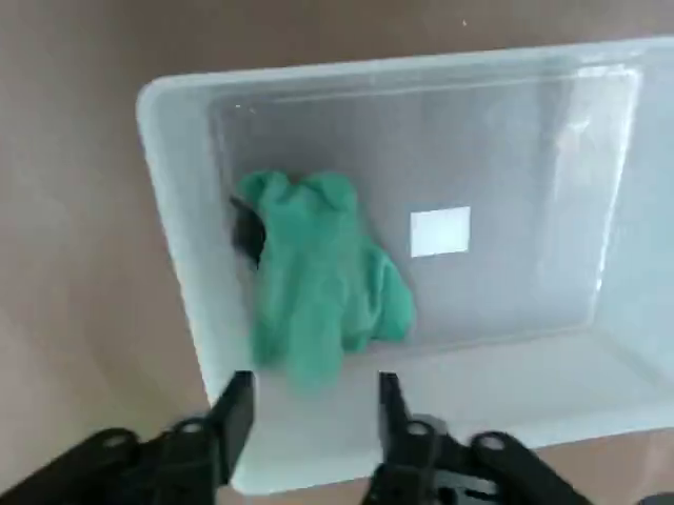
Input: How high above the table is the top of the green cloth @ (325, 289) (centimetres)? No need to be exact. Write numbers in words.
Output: six centimetres
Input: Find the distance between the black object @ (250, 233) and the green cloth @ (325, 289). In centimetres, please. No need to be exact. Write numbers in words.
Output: seven centimetres
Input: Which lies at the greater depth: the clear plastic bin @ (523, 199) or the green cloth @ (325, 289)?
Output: the clear plastic bin
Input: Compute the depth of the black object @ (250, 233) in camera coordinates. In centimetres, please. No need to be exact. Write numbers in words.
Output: twenty-nine centimetres
